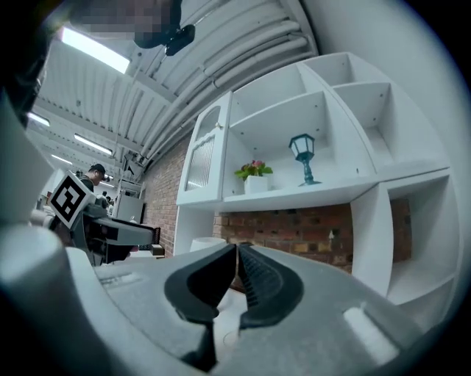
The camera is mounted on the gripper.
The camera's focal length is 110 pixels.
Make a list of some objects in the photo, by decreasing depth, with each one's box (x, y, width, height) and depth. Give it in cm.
- white lampshade: [190, 237, 37, 15]; 39.8 cm
- potted plant: [235, 160, 38, 34]; 37.6 cm
- teal lantern: [289, 134, 32, 52]; 28.4 cm

